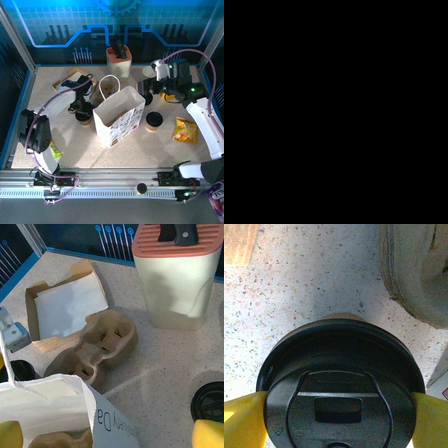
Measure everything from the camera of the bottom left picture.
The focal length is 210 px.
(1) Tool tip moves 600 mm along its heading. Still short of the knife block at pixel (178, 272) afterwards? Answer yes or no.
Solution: No.
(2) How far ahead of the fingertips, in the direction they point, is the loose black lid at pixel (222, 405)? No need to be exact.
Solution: 204 mm.
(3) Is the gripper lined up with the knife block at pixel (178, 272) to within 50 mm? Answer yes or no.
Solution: No.
